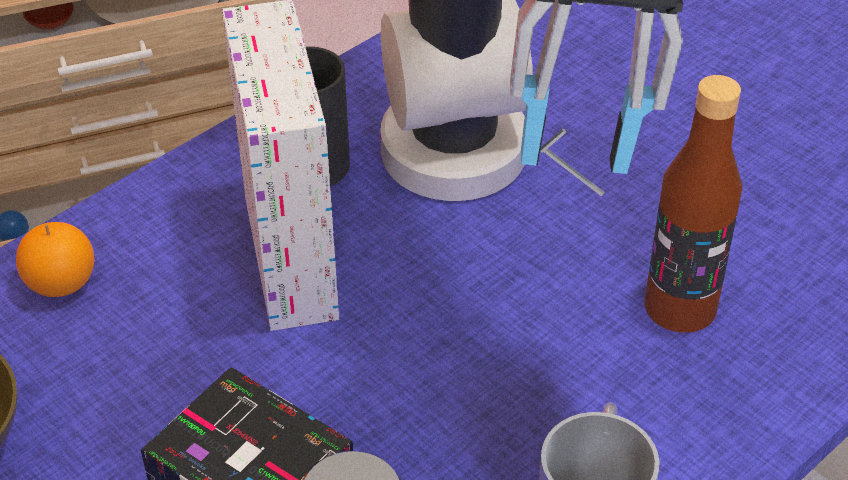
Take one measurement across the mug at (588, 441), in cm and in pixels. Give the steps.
True size ≈ 7.2 cm
Opposite edges: (544, 441), (651, 441)
Size in the image = 651 - 544 = 107 px
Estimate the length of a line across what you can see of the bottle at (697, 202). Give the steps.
True size ≈ 5.8 cm
Opposite edges: (660, 195), (737, 211)
Size in the image = √((737 - 660)² + (211 - 195)²) = 79 px
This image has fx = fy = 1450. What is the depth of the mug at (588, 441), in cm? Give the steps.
Depth = focal length · true size / size in the image = 1450 · 7.2 / 107 = 97.6 cm
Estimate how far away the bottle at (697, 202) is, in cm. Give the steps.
Depth = focal length · true size / size in the image = 1450 · 5.8 / 79 = 106.5 cm
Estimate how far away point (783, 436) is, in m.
1.109
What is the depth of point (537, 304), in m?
1.206
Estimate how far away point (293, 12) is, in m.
1.141
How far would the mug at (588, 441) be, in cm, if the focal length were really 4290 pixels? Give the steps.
Depth = focal length · true size / size in the image = 4290 · 7.2 / 107 = 288.7 cm
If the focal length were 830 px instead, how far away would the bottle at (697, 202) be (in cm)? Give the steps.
Depth = focal length · true size / size in the image = 830 · 5.8 / 79 = 60.9 cm
